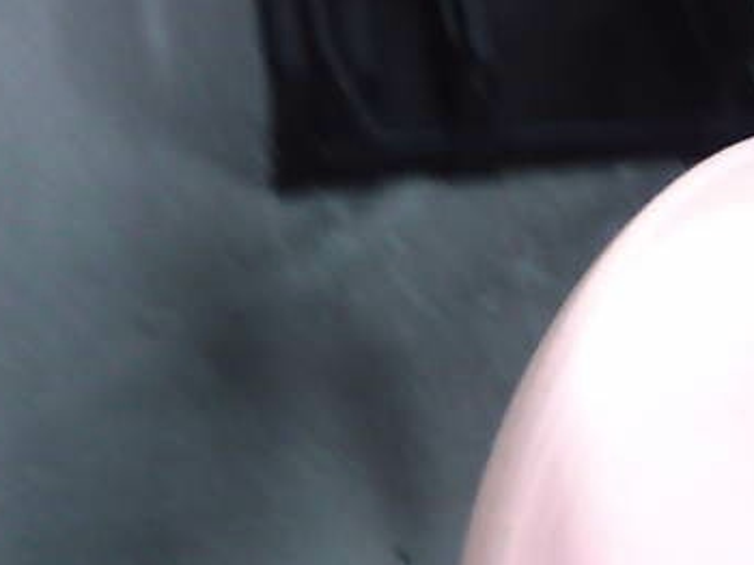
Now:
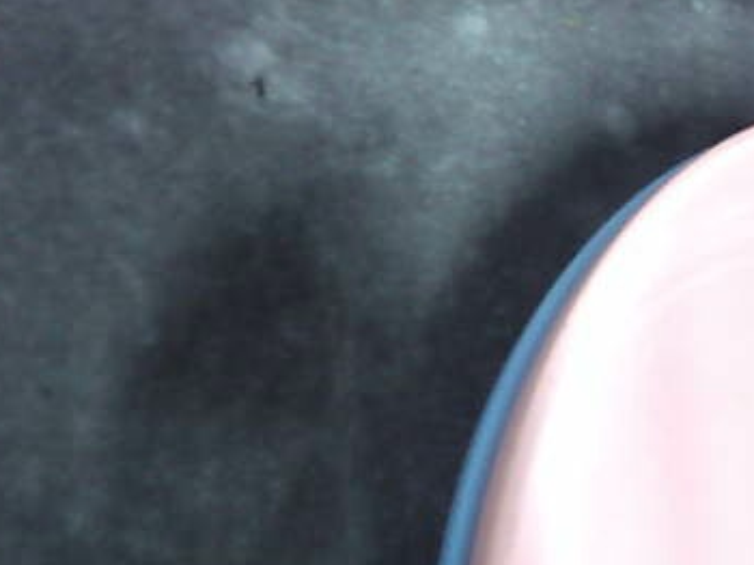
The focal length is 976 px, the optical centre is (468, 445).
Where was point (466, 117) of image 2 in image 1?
hidden
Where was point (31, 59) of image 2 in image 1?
[450, 289]
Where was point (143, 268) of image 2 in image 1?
[500, 355]
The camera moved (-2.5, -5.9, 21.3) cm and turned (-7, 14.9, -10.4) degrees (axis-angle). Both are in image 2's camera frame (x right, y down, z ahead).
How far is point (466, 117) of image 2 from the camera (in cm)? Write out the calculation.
Same point in image 1: hidden, so can't triangulate
Estimated depth ≈ 17.3 cm
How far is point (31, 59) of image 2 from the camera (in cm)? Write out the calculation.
Same point in image 1: (450, 289)
Lens distortion: small
Corrected for the turn = (450, 289) rotated by (7, -14.9, 10.4) degrees = (228, 131)
Shift in x = 228 - 31 = 197 px
Pixels from centre = 228 - 468 = -240 px
Depth = (focal length · move right - pixels from centre · move ahead) / shift = (976 · (-2.5) - (-240) · 21.3) / 197 = (-2440 - (-5112)) / 197 = 2672 / 197 = 13.6 cm
